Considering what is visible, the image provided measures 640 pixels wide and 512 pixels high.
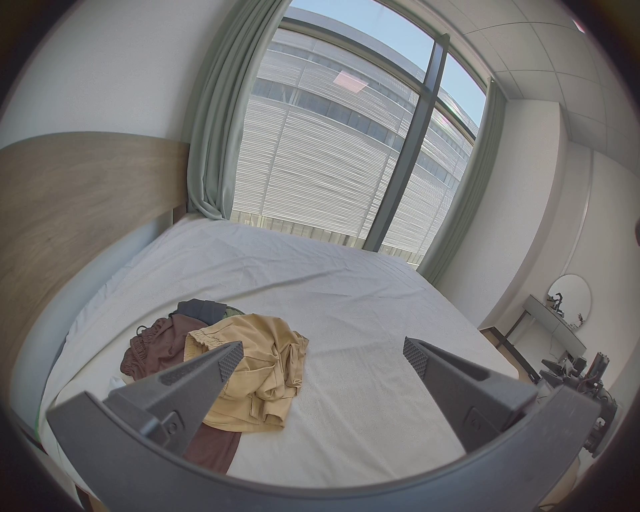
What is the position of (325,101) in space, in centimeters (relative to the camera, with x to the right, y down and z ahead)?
(4.6, -115.6, 102.3)

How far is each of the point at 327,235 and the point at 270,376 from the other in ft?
4.36

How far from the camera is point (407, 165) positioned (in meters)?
1.31

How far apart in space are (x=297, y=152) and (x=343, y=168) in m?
0.39

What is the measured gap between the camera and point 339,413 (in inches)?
13.09

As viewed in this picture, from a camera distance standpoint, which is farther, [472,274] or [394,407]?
[472,274]

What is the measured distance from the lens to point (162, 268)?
0.53 m

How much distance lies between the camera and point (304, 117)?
1045mm

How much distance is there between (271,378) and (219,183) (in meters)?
1.14

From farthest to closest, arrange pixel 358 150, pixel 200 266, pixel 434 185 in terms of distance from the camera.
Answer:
1. pixel 434 185
2. pixel 358 150
3. pixel 200 266

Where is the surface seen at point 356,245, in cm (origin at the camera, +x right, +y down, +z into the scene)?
(37.4, -11.2, 170.2)

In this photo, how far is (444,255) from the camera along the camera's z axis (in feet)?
5.79

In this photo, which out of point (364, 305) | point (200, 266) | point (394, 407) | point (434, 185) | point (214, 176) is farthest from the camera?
point (434, 185)

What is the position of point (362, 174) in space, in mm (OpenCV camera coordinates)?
(372, -702, 1384)

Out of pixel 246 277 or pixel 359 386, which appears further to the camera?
pixel 246 277

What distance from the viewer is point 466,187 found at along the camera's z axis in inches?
55.97

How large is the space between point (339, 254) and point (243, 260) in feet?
2.26

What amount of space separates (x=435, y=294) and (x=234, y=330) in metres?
1.37

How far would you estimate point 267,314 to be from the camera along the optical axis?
54.8cm

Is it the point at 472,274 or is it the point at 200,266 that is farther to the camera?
the point at 472,274

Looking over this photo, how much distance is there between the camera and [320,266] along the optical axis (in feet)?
3.20

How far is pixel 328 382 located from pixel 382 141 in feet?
5.53

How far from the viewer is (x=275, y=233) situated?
3.994 ft
